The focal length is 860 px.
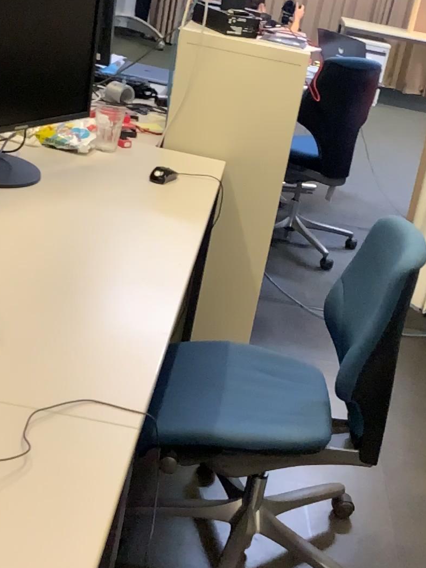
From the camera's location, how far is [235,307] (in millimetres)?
3040

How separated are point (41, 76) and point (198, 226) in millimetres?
564

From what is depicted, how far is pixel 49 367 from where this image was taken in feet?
4.67

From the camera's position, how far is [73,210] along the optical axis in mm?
2116

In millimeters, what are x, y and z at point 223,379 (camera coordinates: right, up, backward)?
(24, -228, -2071)

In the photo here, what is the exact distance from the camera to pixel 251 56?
8.72 ft

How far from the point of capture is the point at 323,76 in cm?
360

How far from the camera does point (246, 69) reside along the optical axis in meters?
2.67

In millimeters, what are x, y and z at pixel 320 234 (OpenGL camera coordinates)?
(566, 262, -4518)

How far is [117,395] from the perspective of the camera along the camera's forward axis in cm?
137

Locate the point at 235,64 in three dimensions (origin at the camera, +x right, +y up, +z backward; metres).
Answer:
(0.07, 0.69, -2.66)

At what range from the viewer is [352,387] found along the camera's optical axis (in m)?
1.92

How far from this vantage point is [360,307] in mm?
1953
